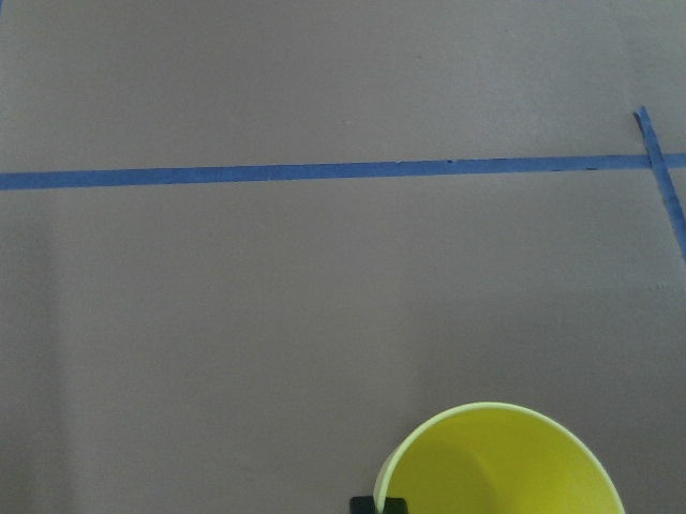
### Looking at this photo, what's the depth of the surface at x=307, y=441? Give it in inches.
I'd estimate 9.1 inches.

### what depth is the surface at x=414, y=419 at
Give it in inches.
9.5 inches.

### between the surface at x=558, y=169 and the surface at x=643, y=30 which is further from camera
The surface at x=643, y=30 sits farther back.

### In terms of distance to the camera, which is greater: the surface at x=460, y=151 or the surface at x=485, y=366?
The surface at x=460, y=151 is deeper.

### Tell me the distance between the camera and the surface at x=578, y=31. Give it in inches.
Maybe 13.3 inches.

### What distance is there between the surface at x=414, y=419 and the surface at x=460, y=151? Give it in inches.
Around 6.1 inches.

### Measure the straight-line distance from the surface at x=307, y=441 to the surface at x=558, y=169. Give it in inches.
~8.3 inches

